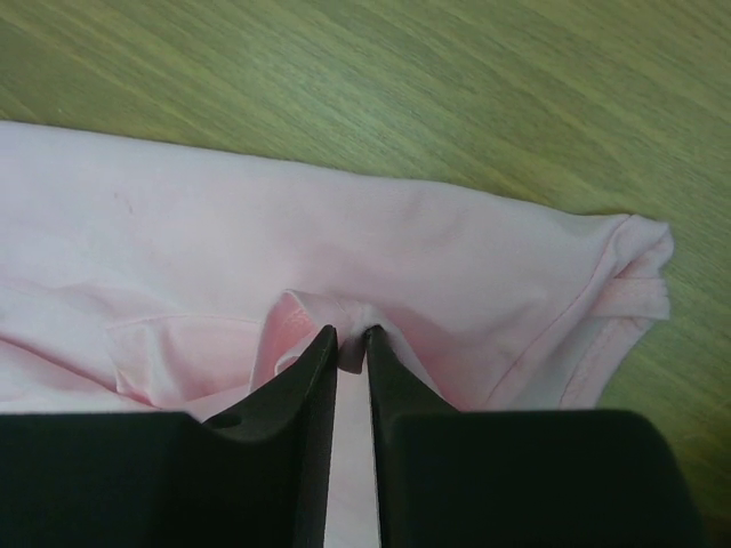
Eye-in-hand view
Q: What distance is pixel (434,208) from the camera at?
A: Seen from the camera, pixel (434,208) lies at a depth of 17.2 cm.
Q: What distance is pixel (121,91) from the camera at?
A: Seen from the camera, pixel (121,91) lies at a depth of 20.9 cm.
Q: What distance is pixel (632,234) from the camera at?
A: Seen from the camera, pixel (632,234) lies at a depth of 15.2 cm.
Q: What distance is pixel (660,50) from the camera at?
A: Seen from the camera, pixel (660,50) lies at a depth of 14.4 cm.
Q: What distance is pixel (141,29) from the camera at?
A: Seen from the camera, pixel (141,29) lies at a depth of 20.0 cm.
